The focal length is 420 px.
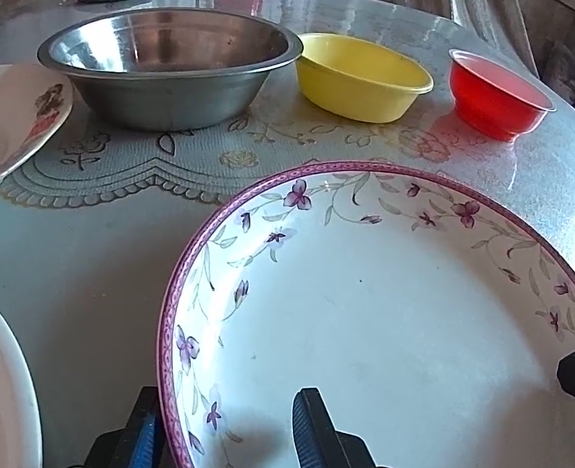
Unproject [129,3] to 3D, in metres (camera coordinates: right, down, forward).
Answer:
(-0.221, -0.358, 0.526)

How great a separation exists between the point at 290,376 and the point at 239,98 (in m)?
0.168

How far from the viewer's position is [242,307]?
6.05 inches

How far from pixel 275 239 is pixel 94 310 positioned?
8.1cm

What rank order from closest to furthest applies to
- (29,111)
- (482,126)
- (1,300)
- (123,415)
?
(123,415) → (1,300) → (29,111) → (482,126)

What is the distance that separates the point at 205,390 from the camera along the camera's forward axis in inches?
4.86

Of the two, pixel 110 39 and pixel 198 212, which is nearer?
pixel 198 212

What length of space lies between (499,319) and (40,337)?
0.660ft

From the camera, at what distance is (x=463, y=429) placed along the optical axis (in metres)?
0.135

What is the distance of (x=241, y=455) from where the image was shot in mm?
113

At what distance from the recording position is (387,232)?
0.202 meters

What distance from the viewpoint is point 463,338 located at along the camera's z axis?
167mm

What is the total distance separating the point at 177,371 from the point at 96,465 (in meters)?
0.040

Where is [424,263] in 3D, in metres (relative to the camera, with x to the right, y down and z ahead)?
(0.067, 0.013, 0.195)

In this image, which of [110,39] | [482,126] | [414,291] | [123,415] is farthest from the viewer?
[482,126]

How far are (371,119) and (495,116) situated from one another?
0.427 feet

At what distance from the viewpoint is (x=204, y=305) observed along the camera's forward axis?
0.140 meters

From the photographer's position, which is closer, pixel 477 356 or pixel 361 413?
pixel 361 413

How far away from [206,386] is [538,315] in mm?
165

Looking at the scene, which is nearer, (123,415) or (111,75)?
(123,415)

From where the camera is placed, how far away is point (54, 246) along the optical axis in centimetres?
16.6

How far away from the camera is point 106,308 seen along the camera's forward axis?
0.489 feet

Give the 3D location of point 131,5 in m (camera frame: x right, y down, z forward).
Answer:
(-0.210, -0.343, 0.513)
